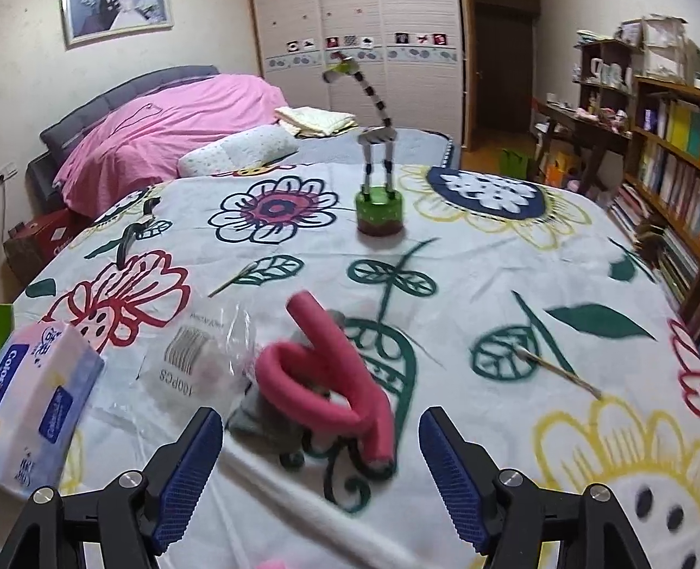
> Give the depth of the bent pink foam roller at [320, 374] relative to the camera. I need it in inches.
It's about 5.9 inches away.
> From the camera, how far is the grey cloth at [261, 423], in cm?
That's 14.5 centimeters.
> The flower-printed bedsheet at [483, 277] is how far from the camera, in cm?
About 25.1 centimeters from the camera.
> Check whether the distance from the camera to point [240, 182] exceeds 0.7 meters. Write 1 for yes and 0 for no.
0
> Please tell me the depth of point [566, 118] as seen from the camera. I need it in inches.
53.4 inches.
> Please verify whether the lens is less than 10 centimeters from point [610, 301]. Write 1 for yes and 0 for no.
0
